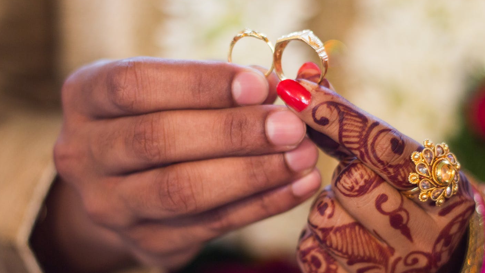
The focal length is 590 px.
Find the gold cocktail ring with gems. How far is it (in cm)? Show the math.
Pixel: (434, 173)
Endpoints: (432, 200), (436, 144)
Apparent span = sqrt((436 - 432)^2 + (200 - 144)^2) = 56 px
True span: about 2.1 cm
Distance from the camera = focal length * true span / apparent span = 590 * 2.1 / 56 = 22.1 cm
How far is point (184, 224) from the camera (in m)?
0.262
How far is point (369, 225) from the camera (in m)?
0.224
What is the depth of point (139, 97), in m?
0.222
